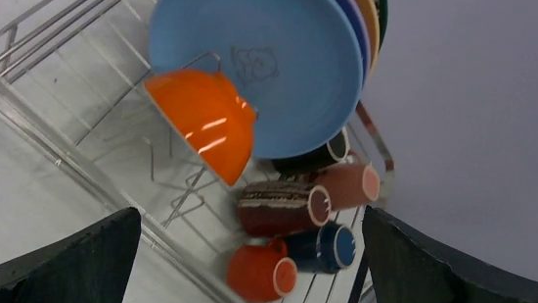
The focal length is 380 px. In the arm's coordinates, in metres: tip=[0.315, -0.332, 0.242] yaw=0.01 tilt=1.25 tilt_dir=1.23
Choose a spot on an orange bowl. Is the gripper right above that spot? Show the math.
Orange bowl: at (201, 104)
Spot straight below the gripper: (45, 255)
Error right in the picture: about 0.056 m
Error up in the picture: about 0.108 m
Picture right, in the arm's axes = (cos(yaw), sin(yaw)) = (cos(0.01), sin(0.01)) = (1.000, 0.010)
Picture up, in the arm's axes = (-sin(yaw), cos(yaw)) = (-0.010, 1.000)
Move = error right * picture right + error up * picture up = 0.056 * (1.000, 0.010) + 0.108 * (-0.010, 1.000) = (0.055, 0.109) m
Goal = tip + move = (0.315, -0.332) + (0.055, 0.109) = (0.370, -0.223) m
Distance to move = sqrt(0.055^2 + 0.109^2) = 0.122 m
Lined up (within 0.02 m)? 0.122 >= 0.02, so no
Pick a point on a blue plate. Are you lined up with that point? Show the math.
Blue plate: at (283, 37)
Spot straight below the gripper: (45, 255)
Error right in the picture: about 0.121 m
Error up in the picture: about 0.186 m
Picture right, in the arm's axes = (cos(yaw), sin(yaw)) = (cos(0.01), sin(0.01)) = (1.000, 0.010)
Picture up, in the arm's axes = (-sin(yaw), cos(yaw)) = (-0.010, 1.000)
Move = error right * picture right + error up * picture up = 0.121 * (1.000, 0.010) + 0.186 * (-0.010, 1.000) = (0.119, 0.187) m
Goal = tip + move = (0.315, -0.332) + (0.119, 0.187) = (0.434, -0.145) m
Distance to move = sqrt(0.119^2 + 0.187^2) = 0.222 m
Lined up (within 0.02 m)? 0.222 >= 0.02, so no
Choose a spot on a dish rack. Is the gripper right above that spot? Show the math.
Dish rack: at (67, 67)
Spot straight below the gripper: (45, 255)
Error right in the picture: about -0.006 m (measured parallel to the ground, though from here the point appears right of the landing spot)
Error up in the picture: about 0.158 m
Picture right, in the arm's axes = (cos(yaw), sin(yaw)) = (cos(0.01), sin(0.01)) = (1.000, 0.010)
Picture up, in the arm's axes = (-sin(yaw), cos(yaw)) = (-0.010, 1.000)
Move = error right * picture right + error up * picture up = -0.006 * (1.000, 0.010) + 0.158 * (-0.010, 1.000) = (-0.008, 0.158) m
Goal = tip + move = (0.315, -0.332) + (-0.008, 0.158) = (0.307, -0.174) m
Distance to move = sqrt((-0.008)^2 + 0.158^2) = 0.158 m
Lined up (within 0.02 m)? 0.158 >= 0.02, so no
